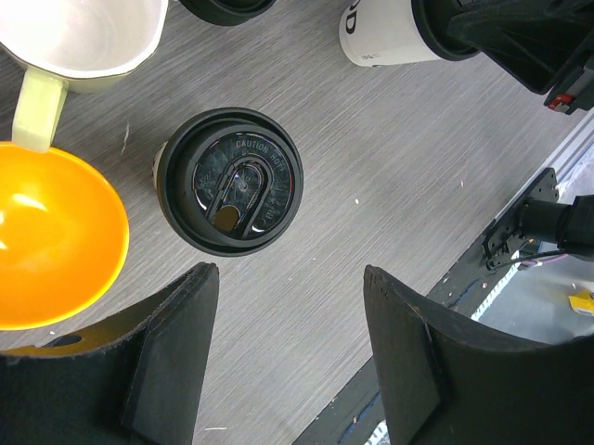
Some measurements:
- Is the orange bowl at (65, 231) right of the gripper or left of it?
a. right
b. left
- b. left
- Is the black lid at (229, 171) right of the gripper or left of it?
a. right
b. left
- b. left
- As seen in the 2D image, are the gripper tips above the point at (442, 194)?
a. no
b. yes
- a. no
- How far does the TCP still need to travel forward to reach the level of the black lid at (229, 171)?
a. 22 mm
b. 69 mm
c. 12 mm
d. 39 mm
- b. 69 mm
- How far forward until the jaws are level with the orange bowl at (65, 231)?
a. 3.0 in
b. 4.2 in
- a. 3.0 in
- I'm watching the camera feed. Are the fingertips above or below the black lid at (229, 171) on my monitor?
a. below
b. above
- a. below
